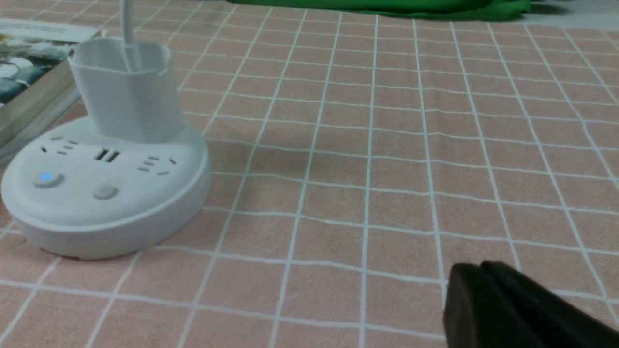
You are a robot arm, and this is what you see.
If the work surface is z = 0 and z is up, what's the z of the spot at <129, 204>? 0.031 m.
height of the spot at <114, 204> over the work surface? 0.031 m.
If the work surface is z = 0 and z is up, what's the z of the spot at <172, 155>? 0.032 m.
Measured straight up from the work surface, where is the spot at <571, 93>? 0.000 m.
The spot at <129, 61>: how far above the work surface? 0.083 m.
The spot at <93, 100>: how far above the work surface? 0.063 m.
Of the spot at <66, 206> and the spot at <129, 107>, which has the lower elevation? The spot at <66, 206>.
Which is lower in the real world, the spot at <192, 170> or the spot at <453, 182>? The spot at <453, 182>.
